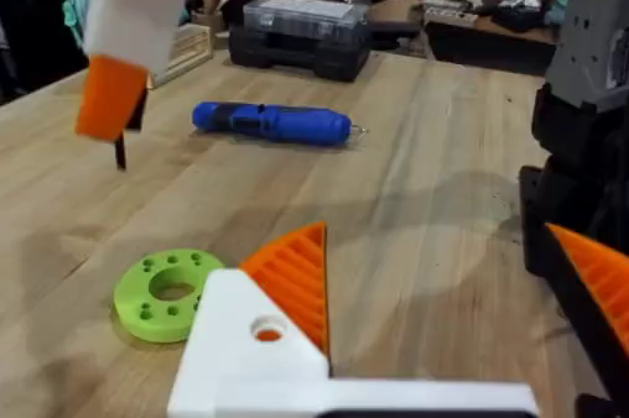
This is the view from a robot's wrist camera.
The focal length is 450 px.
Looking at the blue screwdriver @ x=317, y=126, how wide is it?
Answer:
4.2 centimetres, roughly.
